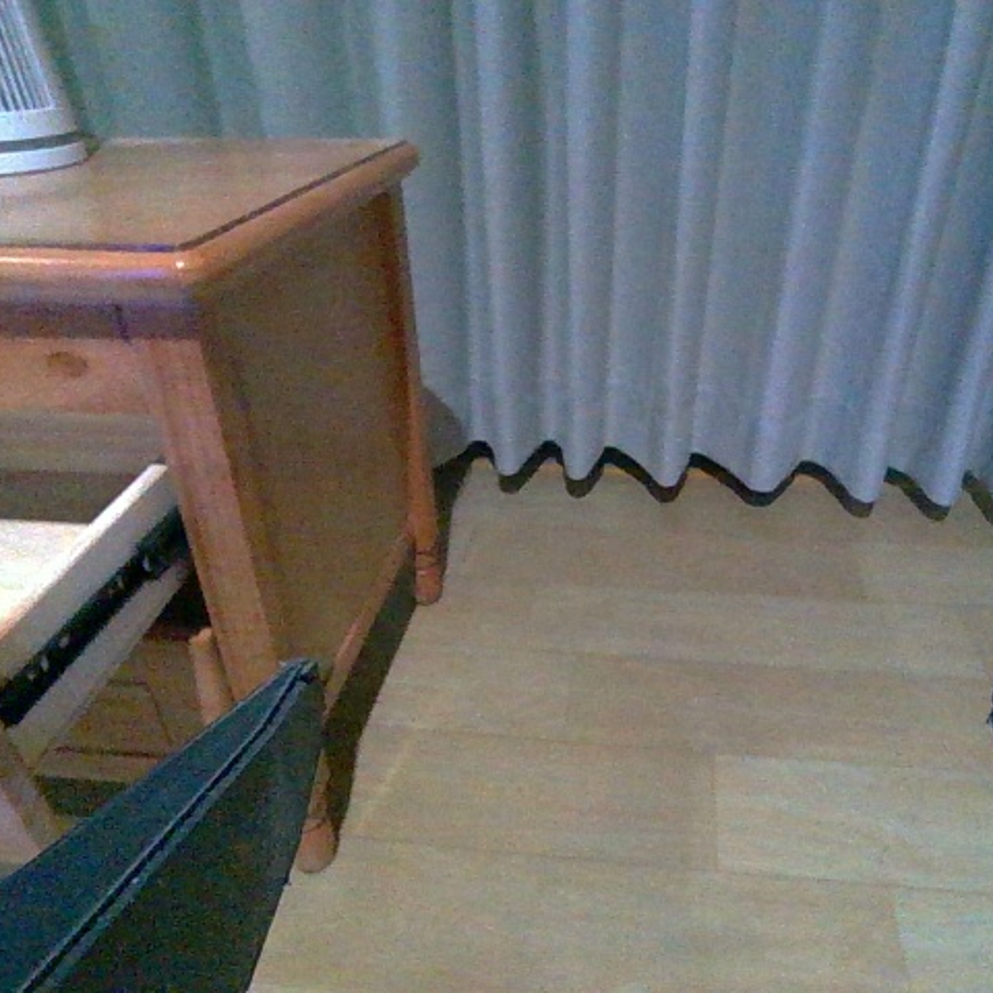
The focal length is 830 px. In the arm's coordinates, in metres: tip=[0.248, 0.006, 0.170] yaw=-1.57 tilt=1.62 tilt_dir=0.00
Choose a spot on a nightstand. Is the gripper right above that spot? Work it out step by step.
Nightstand: at (236, 230)
Where the gripper would land: below the image
Error right in the image ≈ -0.203 m
Error up in the image ≈ 0.397 m
Image right, in the arm's axes = (cos(yaw), sin(yaw)) = (cos(-1.57), sin(-1.57)) = (0.001, -1.000)
Image up, in the arm's axes = (-sin(yaw), cos(yaw)) = (1.000, 0.001)
Move = error right × image right + error up × image up = -0.203 × (0.001, -1.000) + 0.397 × (1.000, 0.001) = (0.397, 0.203) m
Goal = tip + move = (0.248, 0.006) + (0.397, 0.203) = (0.645, 0.209) m
Distance to move = √(0.397² + 0.203²) = 0.446 m
Lined up (within 0.02 m)? 0.446 ≥ 0.02, so no
